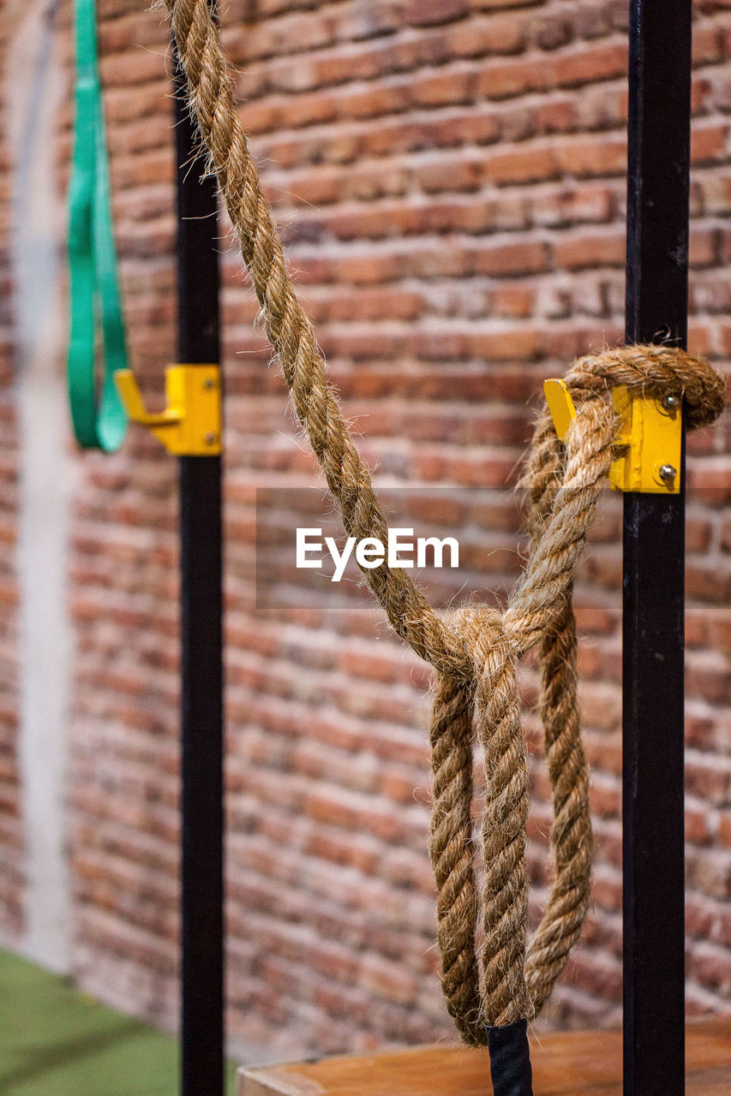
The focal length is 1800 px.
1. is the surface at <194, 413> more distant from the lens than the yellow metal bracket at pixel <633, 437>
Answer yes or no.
Yes
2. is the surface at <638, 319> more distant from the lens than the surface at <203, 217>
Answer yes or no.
No
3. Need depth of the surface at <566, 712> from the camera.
1.74 metres
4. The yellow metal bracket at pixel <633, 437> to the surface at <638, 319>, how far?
0.10 metres
